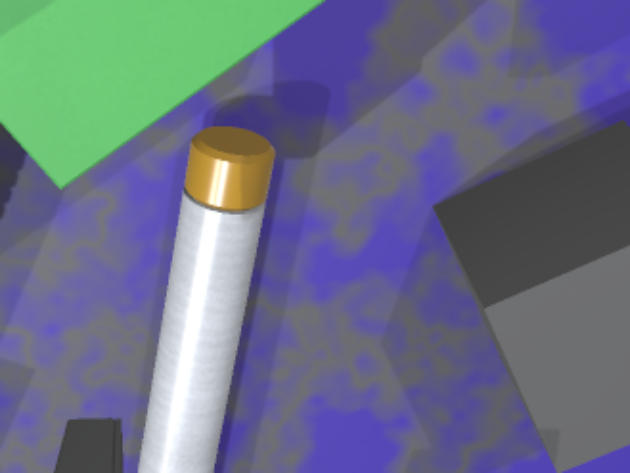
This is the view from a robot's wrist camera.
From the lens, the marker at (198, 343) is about 0.21m away.
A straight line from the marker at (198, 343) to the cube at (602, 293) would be 0.06m long.
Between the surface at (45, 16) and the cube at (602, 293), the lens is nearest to the surface at (45, 16).
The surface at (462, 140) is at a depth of 0.21m.
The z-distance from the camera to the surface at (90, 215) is 0.21m.
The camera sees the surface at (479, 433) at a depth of 0.24m.
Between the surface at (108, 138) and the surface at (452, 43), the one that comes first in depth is the surface at (108, 138).
